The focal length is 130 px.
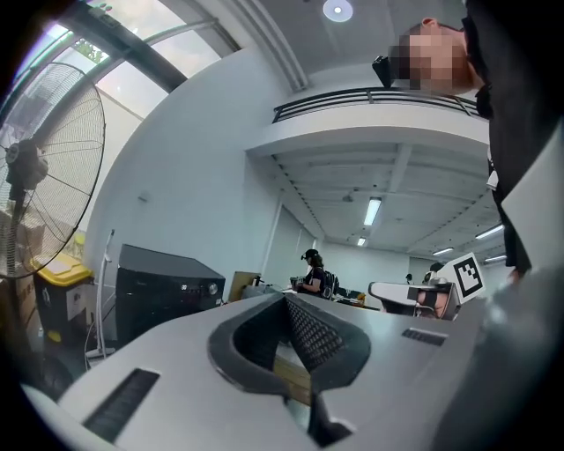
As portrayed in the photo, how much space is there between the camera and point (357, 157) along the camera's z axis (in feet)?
5.505

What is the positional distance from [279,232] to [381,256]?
4657mm

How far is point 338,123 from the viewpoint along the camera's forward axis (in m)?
1.132

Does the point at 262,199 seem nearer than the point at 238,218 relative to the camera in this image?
No

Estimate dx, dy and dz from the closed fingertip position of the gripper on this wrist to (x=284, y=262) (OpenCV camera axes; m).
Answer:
(0.003, 0.909, 3.346)

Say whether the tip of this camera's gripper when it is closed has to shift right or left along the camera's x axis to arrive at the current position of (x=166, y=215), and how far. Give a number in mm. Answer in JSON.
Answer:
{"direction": "left", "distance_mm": 1109}

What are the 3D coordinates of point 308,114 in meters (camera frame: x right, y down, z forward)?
(0.323, -1.458, 1.394)

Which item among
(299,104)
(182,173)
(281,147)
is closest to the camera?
(182,173)

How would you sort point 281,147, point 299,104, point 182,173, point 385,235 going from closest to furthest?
point 182,173
point 281,147
point 299,104
point 385,235

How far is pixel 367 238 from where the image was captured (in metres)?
4.455

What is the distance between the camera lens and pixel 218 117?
1.268 meters

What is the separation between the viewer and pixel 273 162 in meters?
2.225

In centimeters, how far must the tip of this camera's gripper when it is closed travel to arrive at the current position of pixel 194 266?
99.9

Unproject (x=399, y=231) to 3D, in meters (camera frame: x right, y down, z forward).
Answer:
(3.563, 0.134, 3.328)

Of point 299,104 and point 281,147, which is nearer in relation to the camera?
point 281,147

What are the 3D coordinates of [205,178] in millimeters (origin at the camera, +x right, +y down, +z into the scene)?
(-874, -545, 1315)

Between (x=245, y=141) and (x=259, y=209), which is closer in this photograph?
(x=245, y=141)

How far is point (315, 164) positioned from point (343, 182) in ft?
2.192

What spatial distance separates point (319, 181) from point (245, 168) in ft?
4.780

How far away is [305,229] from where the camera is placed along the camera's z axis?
14.872 ft

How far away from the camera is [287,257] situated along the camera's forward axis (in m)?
3.623

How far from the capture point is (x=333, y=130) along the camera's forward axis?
1.161 m

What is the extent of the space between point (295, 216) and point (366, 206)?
183.2 cm

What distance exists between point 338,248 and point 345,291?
1.834 metres

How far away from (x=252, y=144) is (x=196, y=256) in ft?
5.561

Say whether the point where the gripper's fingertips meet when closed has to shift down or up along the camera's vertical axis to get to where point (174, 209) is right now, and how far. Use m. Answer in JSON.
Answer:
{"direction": "up", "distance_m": 0.225}

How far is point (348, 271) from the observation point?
16.794ft
